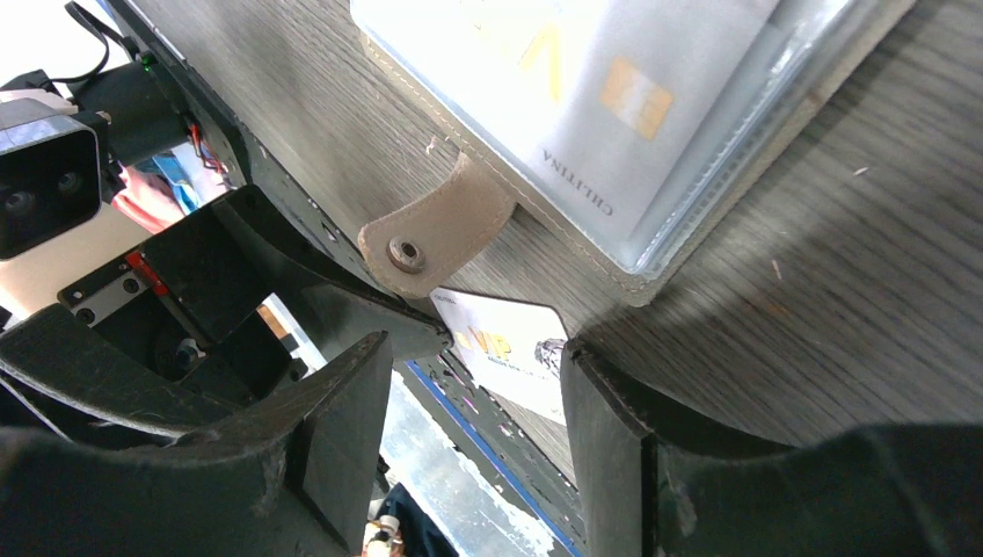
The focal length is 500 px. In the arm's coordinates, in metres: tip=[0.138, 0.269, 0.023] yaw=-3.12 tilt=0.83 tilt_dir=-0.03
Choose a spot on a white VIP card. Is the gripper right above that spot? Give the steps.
White VIP card: at (510, 335)
Where the gripper would land: (525, 308)
Error right in the image ≈ -0.006 m
Error up in the image ≈ -0.022 m
Image right, in the arm's axes = (cos(yaw), sin(yaw)) = (cos(-3.12), sin(-3.12)) = (-1.000, -0.022)
Image up, in the arm's axes = (-sin(yaw), cos(yaw)) = (0.022, -1.000)
Move = error right * image right + error up * image up = -0.006 * (-1.000, -0.022) + (-0.022) * (0.022, -1.000) = (0.006, 0.022) m
New position = tip + move = (0.138, 0.269) + (0.006, 0.022) = (0.144, 0.291) m
Length of the move = sqrt(0.006^2 + 0.022^2) = 0.023 m
Lined up (within 0.02 m)? 0.023 >= 0.02, so no
